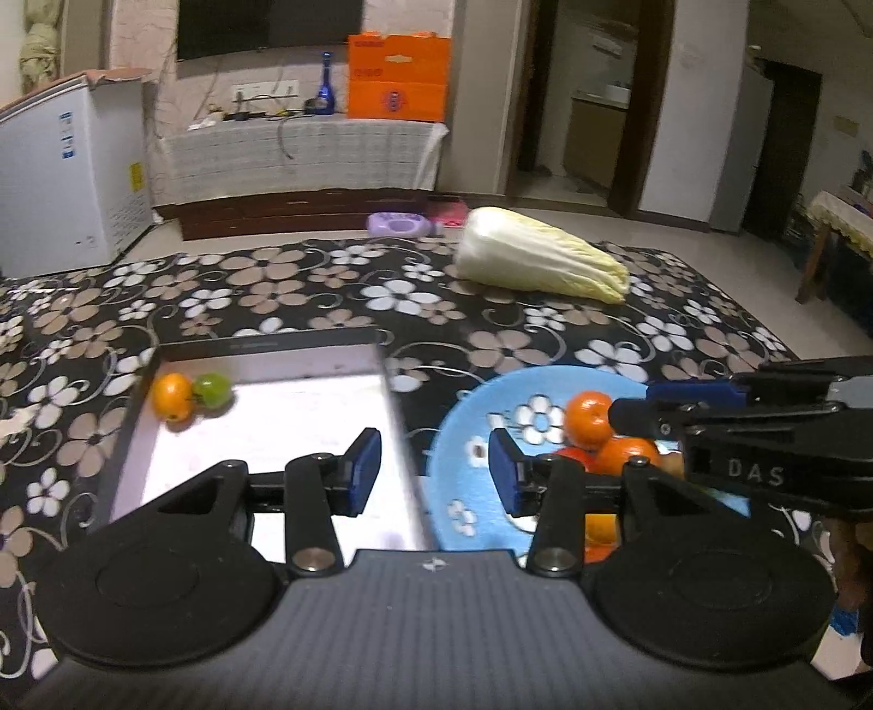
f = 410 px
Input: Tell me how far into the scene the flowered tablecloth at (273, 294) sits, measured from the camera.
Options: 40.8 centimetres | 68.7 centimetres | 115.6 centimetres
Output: 40.8 centimetres
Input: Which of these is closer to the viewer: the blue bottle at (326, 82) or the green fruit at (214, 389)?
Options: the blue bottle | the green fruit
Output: the green fruit
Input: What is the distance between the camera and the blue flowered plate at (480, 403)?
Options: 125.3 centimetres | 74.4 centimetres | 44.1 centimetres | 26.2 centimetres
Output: 26.2 centimetres
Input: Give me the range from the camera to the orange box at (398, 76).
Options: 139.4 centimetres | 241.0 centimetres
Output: 139.4 centimetres
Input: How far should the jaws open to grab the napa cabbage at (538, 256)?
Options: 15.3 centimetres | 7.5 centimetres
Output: 7.5 centimetres
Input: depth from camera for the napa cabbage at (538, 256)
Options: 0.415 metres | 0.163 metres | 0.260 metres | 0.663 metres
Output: 0.415 metres
